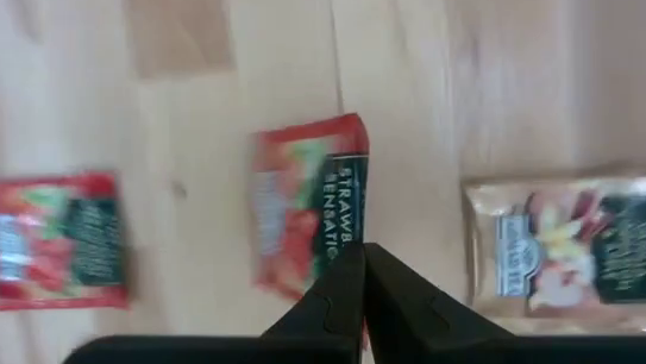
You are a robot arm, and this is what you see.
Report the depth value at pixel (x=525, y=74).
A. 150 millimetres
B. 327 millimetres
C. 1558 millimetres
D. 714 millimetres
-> A.
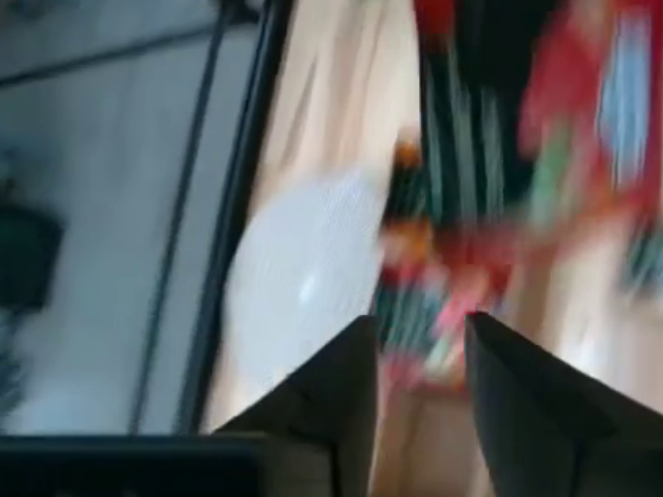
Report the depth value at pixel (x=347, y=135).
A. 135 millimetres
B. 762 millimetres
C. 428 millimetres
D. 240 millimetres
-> C.
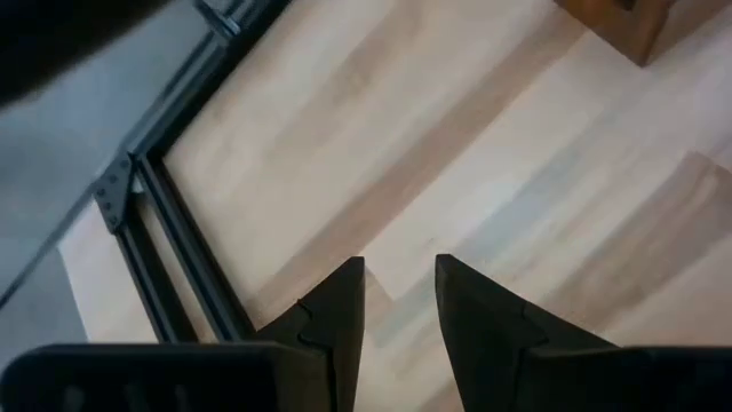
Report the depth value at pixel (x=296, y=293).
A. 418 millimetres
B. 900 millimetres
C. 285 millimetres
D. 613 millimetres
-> C.
